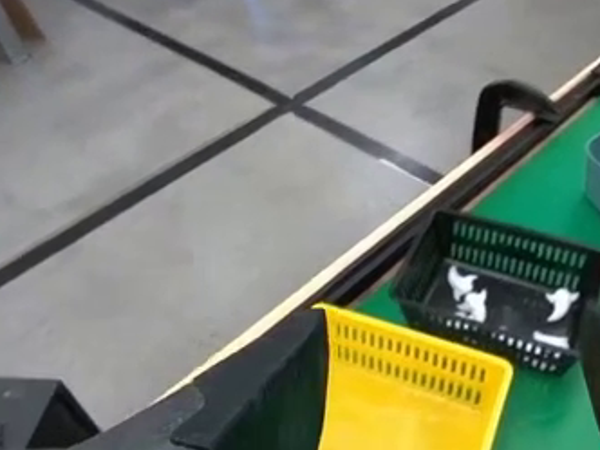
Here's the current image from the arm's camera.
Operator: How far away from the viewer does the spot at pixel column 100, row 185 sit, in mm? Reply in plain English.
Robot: The camera sees the spot at pixel column 100, row 185 at a depth of 1989 mm.
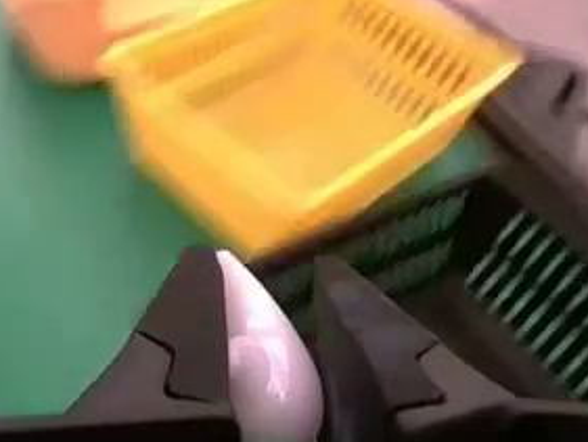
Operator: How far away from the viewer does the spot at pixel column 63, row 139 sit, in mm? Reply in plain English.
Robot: The camera sees the spot at pixel column 63, row 139 at a depth of 307 mm.
